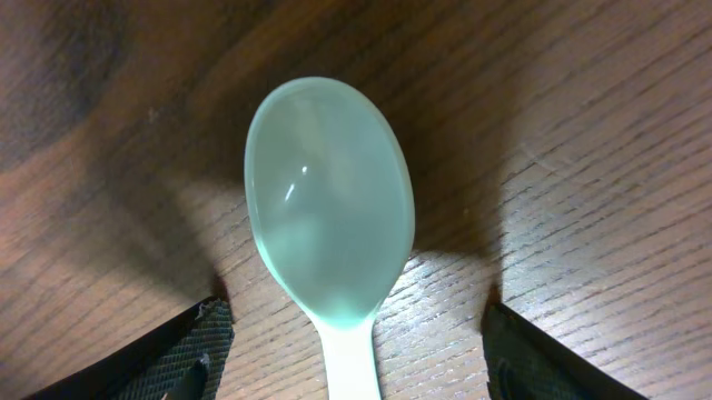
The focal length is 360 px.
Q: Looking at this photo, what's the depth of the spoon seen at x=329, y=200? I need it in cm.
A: 7.2 cm
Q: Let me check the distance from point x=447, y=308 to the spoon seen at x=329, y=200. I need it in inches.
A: 1.8 in
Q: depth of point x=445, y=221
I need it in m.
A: 0.081 m
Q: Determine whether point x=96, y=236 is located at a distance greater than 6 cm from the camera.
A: Yes
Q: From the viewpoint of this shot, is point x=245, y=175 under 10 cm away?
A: Yes
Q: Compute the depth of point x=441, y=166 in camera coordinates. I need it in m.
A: 0.075 m
